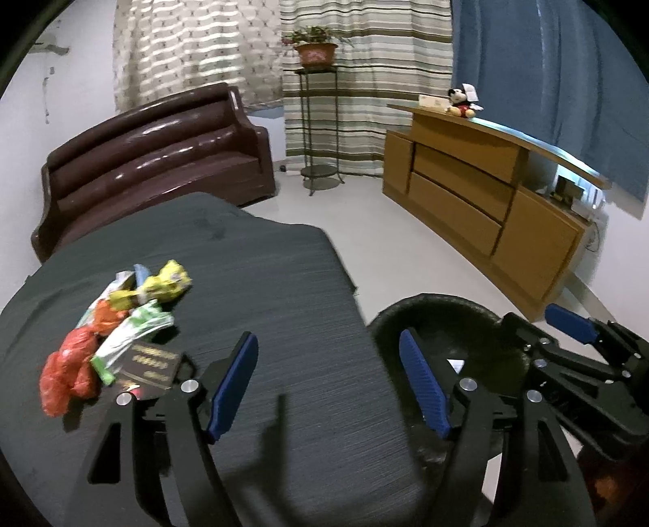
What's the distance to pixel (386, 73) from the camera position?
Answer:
1325 mm
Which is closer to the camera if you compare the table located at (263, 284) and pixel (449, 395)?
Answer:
Pixel (449, 395)
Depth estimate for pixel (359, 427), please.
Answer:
121 mm
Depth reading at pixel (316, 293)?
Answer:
207 mm
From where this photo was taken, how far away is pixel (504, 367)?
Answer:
263 mm
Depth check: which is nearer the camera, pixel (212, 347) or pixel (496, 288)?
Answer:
Pixel (212, 347)
